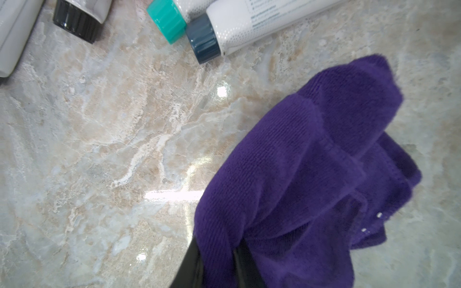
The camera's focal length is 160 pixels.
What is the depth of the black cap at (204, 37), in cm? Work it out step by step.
Actual size ~ 1.9 cm
Edge pixels: (190, 44), (214, 33)
Size in the image = sqrt((214 - 190)**2 + (44 - 33)**2) = 26 px
Depth = focal length * actual size / size in the image = 160 * 1.9 / 26 = 11.7 cm
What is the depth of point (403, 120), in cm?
13.5
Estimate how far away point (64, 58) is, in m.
0.16
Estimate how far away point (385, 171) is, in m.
0.14
